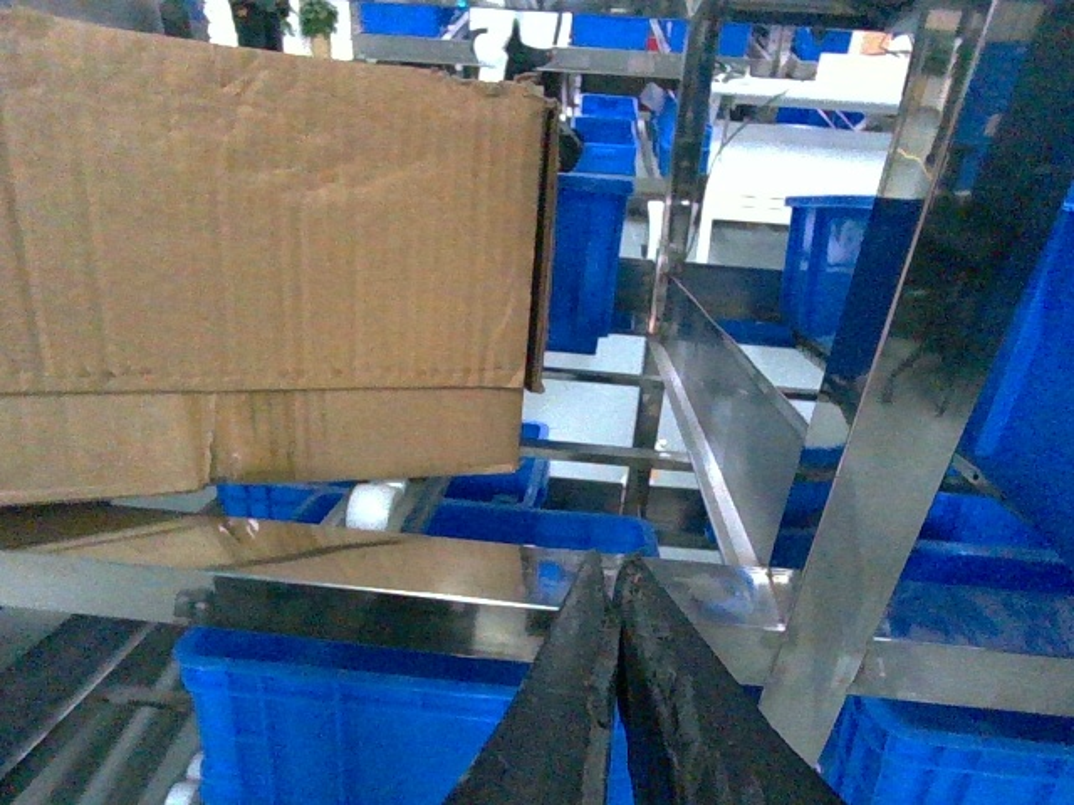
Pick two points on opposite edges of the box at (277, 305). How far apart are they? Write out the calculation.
True size ≈ 19.4 cm
Opposite edges: (277, 54), (277, 480)
Size in the image = 480 − 54 = 426 px
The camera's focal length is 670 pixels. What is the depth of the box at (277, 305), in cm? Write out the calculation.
Depth = focal length × true size ÷ size in the image = 670 × 19.4 ÷ 426 = 30.5 cm
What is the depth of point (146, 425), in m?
0.311
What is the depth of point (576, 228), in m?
0.674
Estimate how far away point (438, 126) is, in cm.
30.0
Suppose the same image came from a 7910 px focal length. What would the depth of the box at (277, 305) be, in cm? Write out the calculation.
Depth = focal length × true size ÷ size in the image = 7910 × 19.4 ÷ 426 = 360.2 cm
